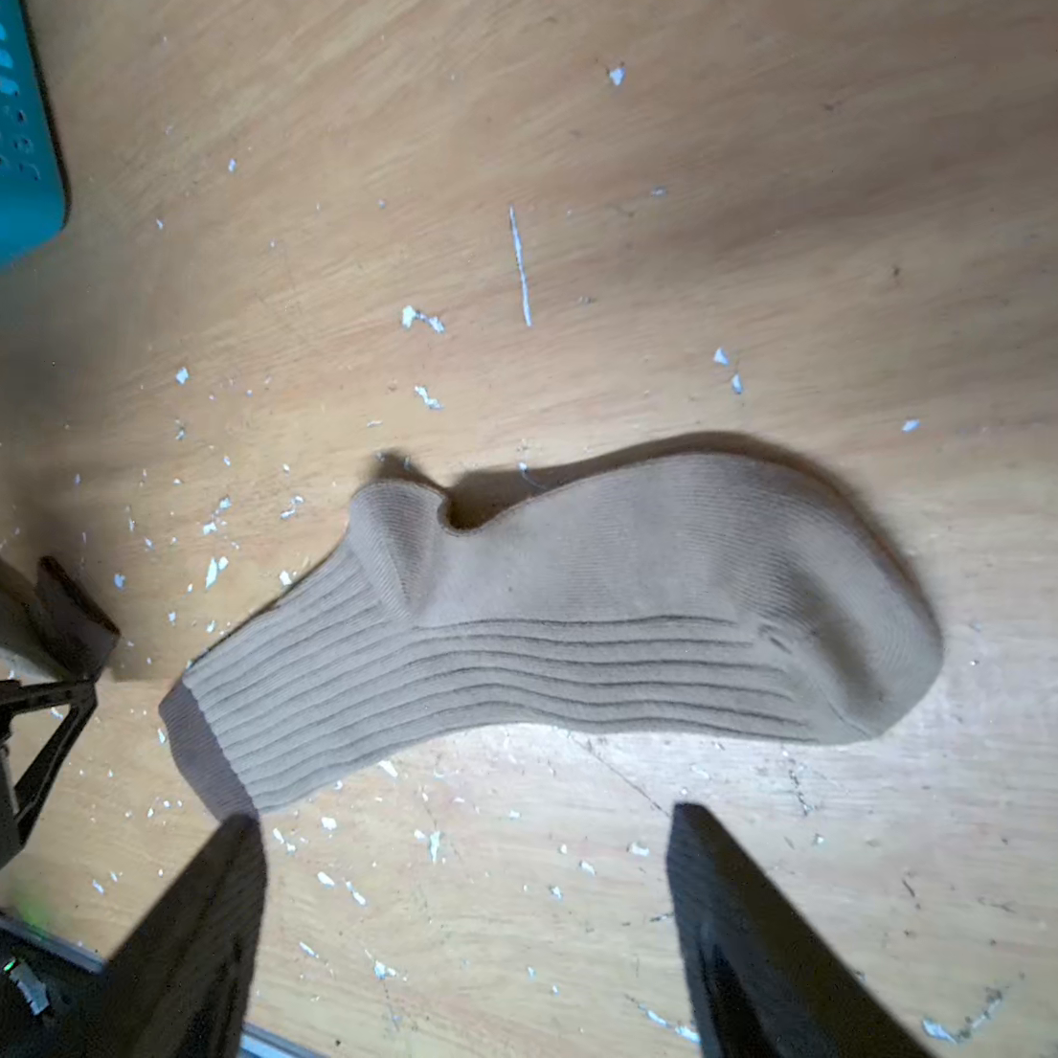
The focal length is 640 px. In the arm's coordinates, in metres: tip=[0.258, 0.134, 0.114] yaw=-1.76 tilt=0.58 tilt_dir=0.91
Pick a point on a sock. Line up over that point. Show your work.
Sock: at (684, 593)
Spot straight below the gripper: (637, 601)
Error right in the picture ≈ 0.012 m
Error up in the picture ≈ 0.004 m
Picture right, in the arm's axes = (cos(yaw), sin(yaw)) = (cos(-1.76), sin(-1.76)) = (-0.188, -0.982)
Picture up, in the arm's axes = (-sin(yaw), cos(yaw)) = (0.982, -0.188)
Move = error right * picture right + error up * picture up = 0.012 * (-0.188, -0.982) + 0.004 * (0.982, -0.188) = (0.002, -0.013) m
New position = tip + move = (0.258, 0.134) + (0.002, -0.013) = (0.260, 0.121) m
Length of the move = sqrt(0.002^2 + (-0.013)^2) = 0.013 m
Lined up before moving (within 0.02 m)? 0.013 < 0.02, so yes
